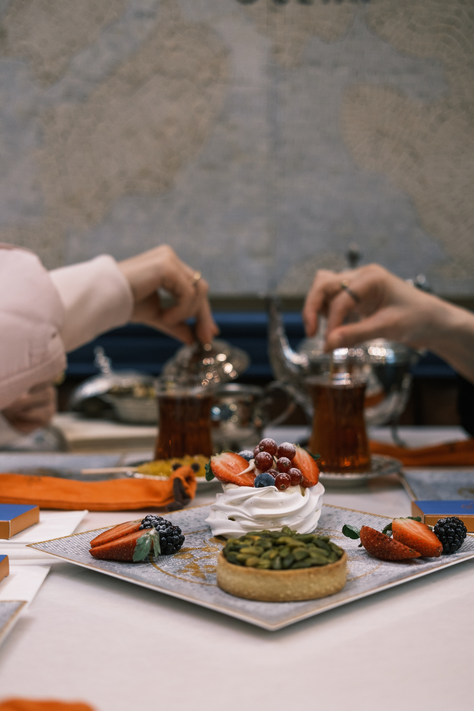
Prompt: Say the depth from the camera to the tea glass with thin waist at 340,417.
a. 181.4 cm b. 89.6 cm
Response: b

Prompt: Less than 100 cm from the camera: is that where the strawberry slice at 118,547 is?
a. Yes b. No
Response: a

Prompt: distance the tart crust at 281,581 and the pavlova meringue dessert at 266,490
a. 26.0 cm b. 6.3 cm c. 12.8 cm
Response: c

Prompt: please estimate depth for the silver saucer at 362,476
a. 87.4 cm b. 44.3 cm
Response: a

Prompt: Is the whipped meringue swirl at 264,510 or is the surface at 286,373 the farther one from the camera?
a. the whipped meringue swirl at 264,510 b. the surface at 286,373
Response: b

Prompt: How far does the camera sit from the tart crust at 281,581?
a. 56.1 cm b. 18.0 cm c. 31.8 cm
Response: a

